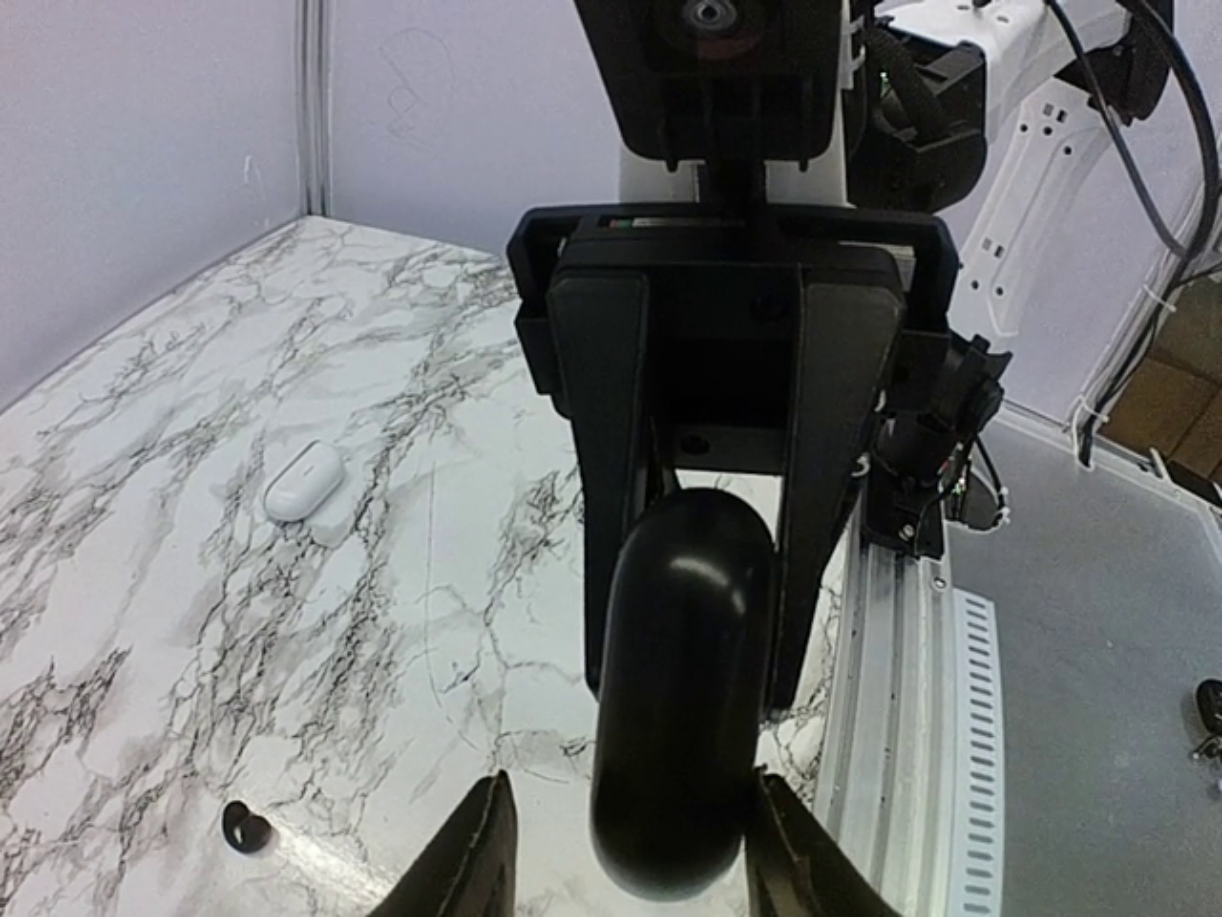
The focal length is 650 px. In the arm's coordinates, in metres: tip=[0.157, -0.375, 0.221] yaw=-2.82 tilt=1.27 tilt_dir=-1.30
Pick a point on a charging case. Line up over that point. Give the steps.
Charging case: pixel (678, 707)
Spot straight below the gripper: (629, 807)
Offset right in the picture ≈ 0.003 m
Offset up in the picture ≈ 0.007 m
Picture right, in the arm's axes = (cos(yaw), sin(yaw)) = (cos(-2.82), sin(-2.82)) = (-0.949, -0.316)
Picture up, in the arm's axes = (-sin(yaw), cos(yaw)) = (0.316, -0.949)
Move = offset right × picture right + offset up × picture up = 0.003 × (-0.949, -0.316) + 0.007 × (0.316, -0.949) = (-0.001, -0.008) m
Goal = tip + move = (0.157, -0.375) + (-0.001, -0.008) = (0.156, -0.383) m
Distance to move = √((-0.001)² + (-0.008)²) = 0.008 m
Lined up to begin with (within 0.02 m)? 0.008 < 0.02, so yes
